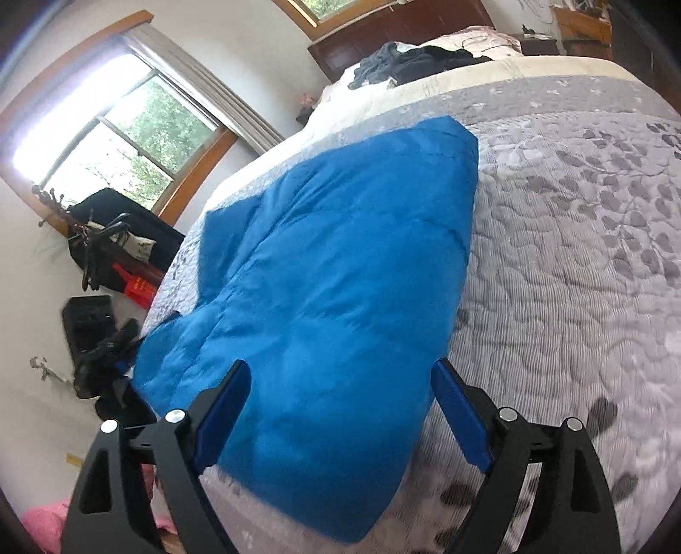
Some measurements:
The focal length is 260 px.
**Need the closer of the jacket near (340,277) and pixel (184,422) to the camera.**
Pixel (184,422)

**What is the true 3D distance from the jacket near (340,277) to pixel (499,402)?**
~13 centimetres

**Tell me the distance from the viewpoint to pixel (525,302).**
~15 centimetres

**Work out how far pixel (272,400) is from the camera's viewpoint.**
~12 centimetres

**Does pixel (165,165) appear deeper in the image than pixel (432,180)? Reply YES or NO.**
YES

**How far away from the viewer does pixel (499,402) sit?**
~13 centimetres

